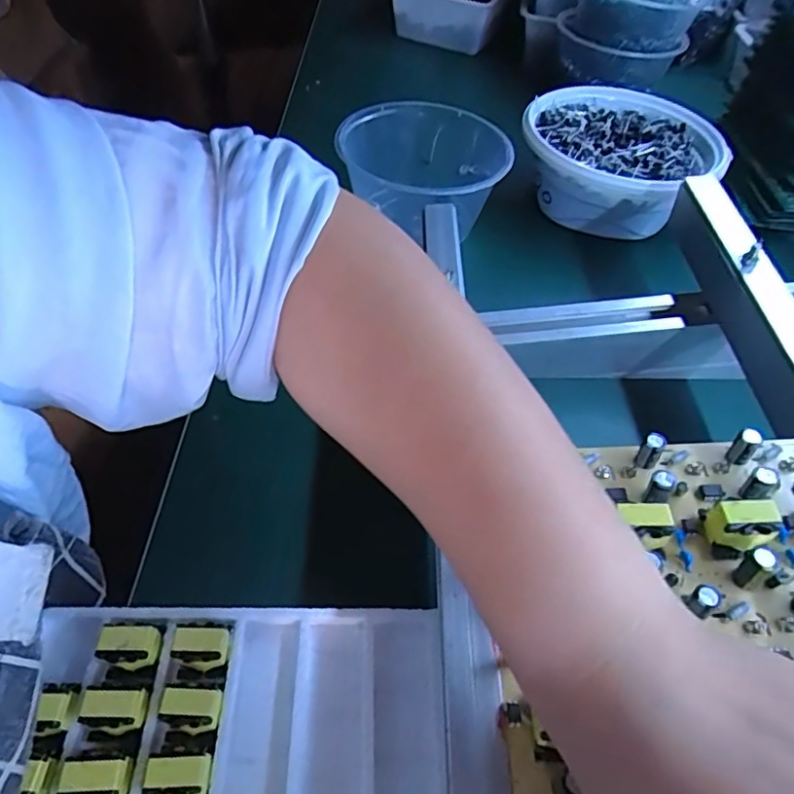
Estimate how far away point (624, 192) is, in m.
0.505
